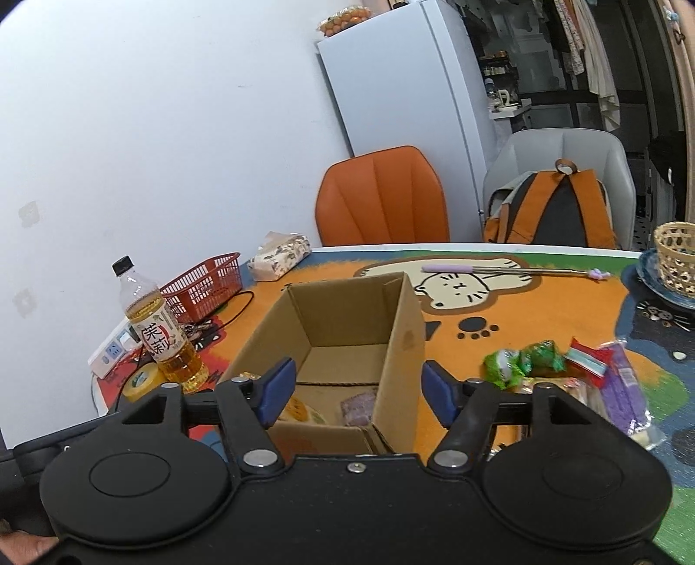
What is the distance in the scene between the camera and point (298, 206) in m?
1.137

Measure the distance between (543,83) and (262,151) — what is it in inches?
113.72

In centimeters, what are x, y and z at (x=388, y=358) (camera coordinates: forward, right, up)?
(24.4, 2.4, -5.4)

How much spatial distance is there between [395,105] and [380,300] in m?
0.994

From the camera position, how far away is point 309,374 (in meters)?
0.398

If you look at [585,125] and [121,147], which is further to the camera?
[585,125]

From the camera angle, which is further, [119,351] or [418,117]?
[418,117]

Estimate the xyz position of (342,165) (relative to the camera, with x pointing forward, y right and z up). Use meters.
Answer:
(1.213, -0.052, 0.474)

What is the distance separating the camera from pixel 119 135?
2.009ft

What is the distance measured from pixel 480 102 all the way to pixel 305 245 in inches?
37.13

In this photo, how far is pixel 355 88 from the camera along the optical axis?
1112mm

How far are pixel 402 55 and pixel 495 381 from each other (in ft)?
3.738

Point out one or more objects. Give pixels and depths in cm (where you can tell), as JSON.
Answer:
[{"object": "purple packet", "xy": [359, 407], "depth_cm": 32.1}, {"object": "red packet", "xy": [587, 359], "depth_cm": 24.1}, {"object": "yellowish packet", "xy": [302, 411]}, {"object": "woven basket", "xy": [676, 257]}]

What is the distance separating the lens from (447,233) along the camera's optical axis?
3.635 feet

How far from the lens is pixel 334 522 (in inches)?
1.63

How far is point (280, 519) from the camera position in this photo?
4.1cm

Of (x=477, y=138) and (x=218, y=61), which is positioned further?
(x=477, y=138)

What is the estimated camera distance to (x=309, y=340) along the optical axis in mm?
442
